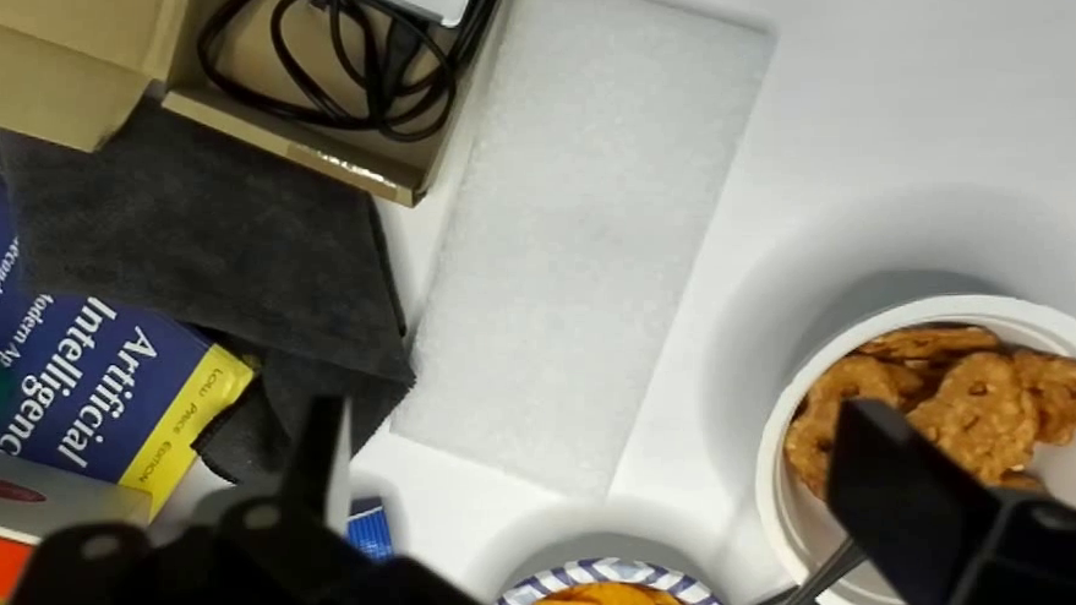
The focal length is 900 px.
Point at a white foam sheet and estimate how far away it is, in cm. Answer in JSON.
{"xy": [623, 76], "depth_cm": 40.2}
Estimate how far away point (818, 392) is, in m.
0.40
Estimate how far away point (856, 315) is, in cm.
41.9
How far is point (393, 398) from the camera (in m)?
0.44
